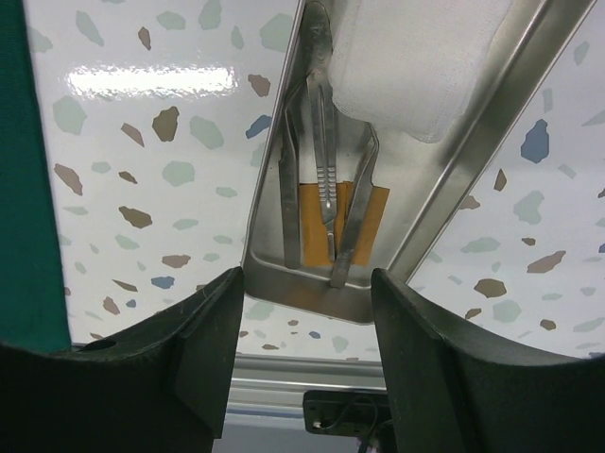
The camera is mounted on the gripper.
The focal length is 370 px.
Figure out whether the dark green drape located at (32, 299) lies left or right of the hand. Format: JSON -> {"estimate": "left"}
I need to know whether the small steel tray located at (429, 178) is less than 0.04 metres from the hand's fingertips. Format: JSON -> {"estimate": false}
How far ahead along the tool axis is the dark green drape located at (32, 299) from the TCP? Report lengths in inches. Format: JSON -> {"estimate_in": 2.3}
